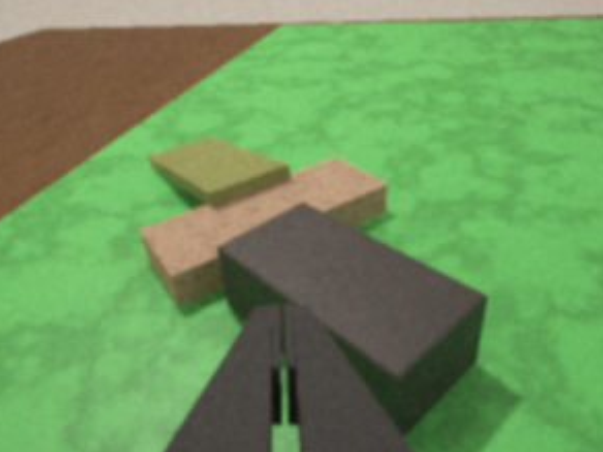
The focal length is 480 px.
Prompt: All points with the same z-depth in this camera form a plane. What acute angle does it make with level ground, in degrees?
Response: 56°

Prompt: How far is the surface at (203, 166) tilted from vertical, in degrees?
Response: 80°

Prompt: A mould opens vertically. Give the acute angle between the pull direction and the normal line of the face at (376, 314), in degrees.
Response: 0°

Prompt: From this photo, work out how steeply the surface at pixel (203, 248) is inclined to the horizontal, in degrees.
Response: 1°

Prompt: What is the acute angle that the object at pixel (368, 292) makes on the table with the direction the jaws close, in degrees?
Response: 51°

